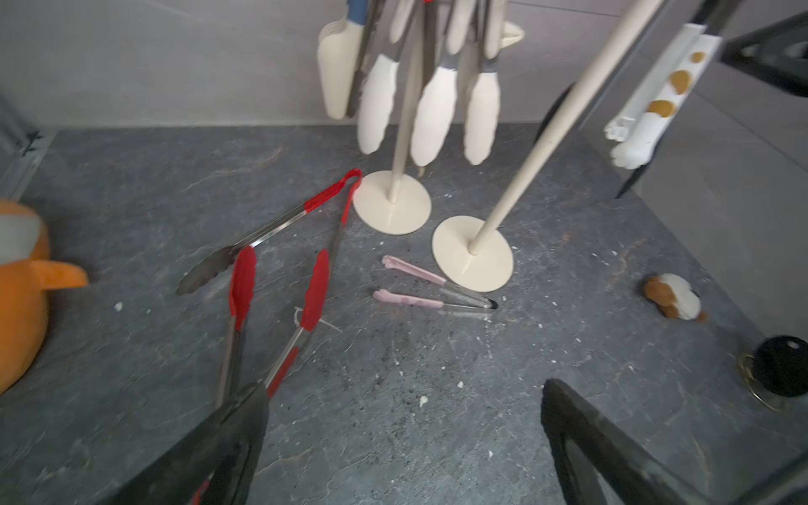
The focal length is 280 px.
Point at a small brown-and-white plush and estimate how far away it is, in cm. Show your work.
Position in the image: (666, 288)
Edges: (663, 313), (689, 286)
Size in pixels = √((689 − 663)² + (313 − 286)²) = 37 px
Real size ≈ 6.1 cm
Depth = focal length × real size ÷ size in pixels = 280 × 6.1 ÷ 37 = 46.2 cm
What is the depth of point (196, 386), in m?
0.308
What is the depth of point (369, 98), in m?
0.275
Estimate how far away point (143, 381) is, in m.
0.302
